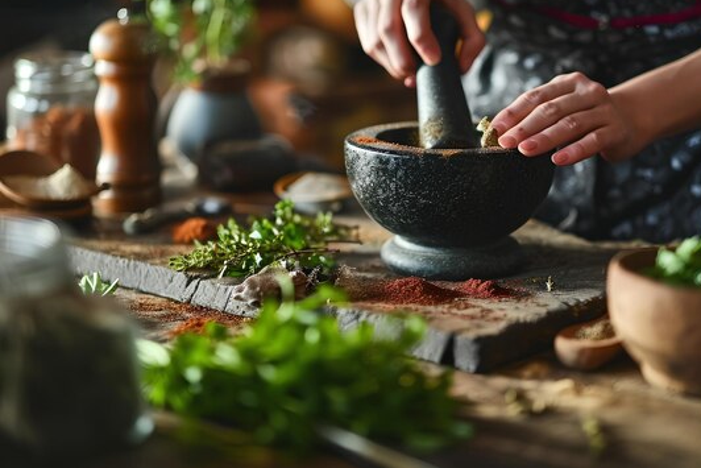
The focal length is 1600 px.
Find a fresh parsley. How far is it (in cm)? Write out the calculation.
Location: (305, 380)
Edge pixels: (141, 361), (457, 401)
Size in the image = sqrt((457 - 141)**2 + (401 - 361)**2) = 319 px
Real size ~ 20.4 cm
Depth = focal length * real size / size in the image = 1600 * 20.4 / 319 = 102.3 cm
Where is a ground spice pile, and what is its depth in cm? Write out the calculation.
Location: (428, 292)
Edge pixels: (351, 294), (513, 292)
Size in the image = sqrt((513 - 351)**2 + (294 - 292)**2) = 162 px
Real size ~ 12.4 cm
Depth = focal length * real size / size in the image = 1600 * 12.4 / 162 = 122.5 cm
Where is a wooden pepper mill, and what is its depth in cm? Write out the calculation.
Location: (124, 116)
Edge pixels: (121, 11), (129, 211)
Size in the image = sqrt((129 - 121)**2 + (211 - 11)**2) = 200 px
Real size ~ 18.8 cm
Depth = focal length * real size / size in the image = 1600 * 18.8 / 200 = 150.4 cm
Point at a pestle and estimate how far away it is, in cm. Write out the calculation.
Location: (443, 92)
Edge pixels: (439, 5), (446, 148)
Size in the image = sqrt((446 - 439)**2 + (148 - 5)**2) = 143 px
Real size ~ 11.6 cm
Depth = focal length * real size / size in the image = 1600 * 11.6 / 143 = 129.8 cm
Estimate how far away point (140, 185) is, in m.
1.503
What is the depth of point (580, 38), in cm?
148.7
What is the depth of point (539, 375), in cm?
112.1
